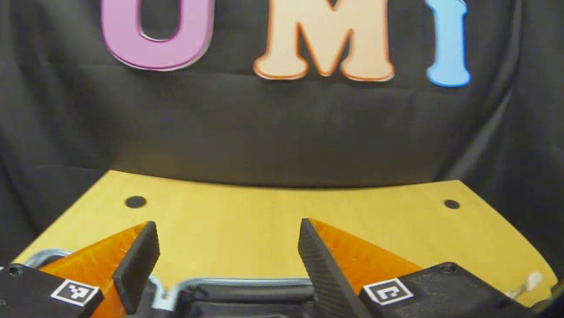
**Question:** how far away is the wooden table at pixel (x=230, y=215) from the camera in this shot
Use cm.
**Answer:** 59.6 centimetres

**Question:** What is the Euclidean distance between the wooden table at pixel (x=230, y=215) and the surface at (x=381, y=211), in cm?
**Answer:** 36.3 centimetres

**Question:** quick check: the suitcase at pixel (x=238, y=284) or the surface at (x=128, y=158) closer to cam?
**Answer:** the suitcase at pixel (x=238, y=284)

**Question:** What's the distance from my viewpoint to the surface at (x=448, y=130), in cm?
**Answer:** 72.1 centimetres

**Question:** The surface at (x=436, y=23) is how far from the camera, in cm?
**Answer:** 55.2 centimetres

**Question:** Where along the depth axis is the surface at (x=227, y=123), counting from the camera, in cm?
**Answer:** 61.9 centimetres

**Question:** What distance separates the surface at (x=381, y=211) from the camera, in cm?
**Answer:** 65.3 centimetres

